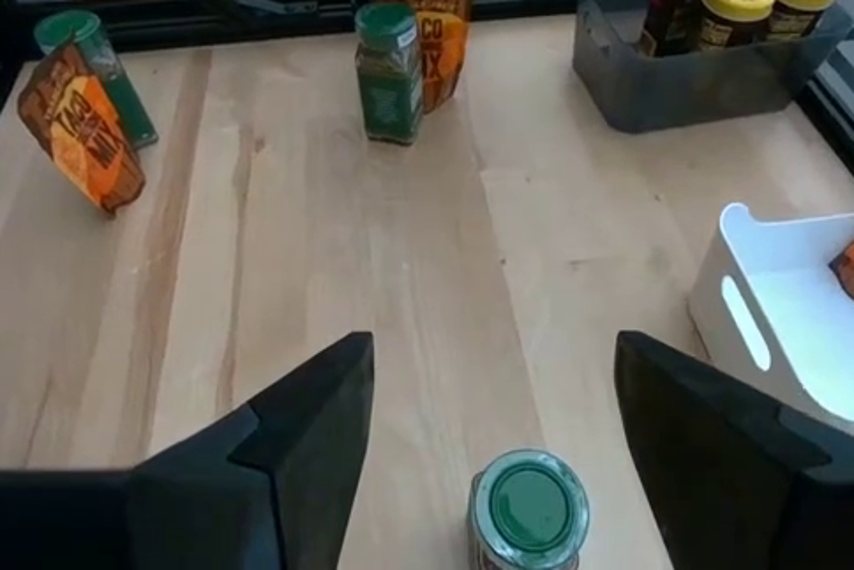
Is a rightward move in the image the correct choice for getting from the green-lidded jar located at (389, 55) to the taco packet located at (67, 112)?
no
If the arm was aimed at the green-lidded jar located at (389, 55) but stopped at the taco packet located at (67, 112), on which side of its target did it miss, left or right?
left
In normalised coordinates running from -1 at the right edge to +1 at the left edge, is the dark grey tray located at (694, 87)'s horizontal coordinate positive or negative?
negative
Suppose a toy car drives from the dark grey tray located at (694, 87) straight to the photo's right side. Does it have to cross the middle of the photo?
no
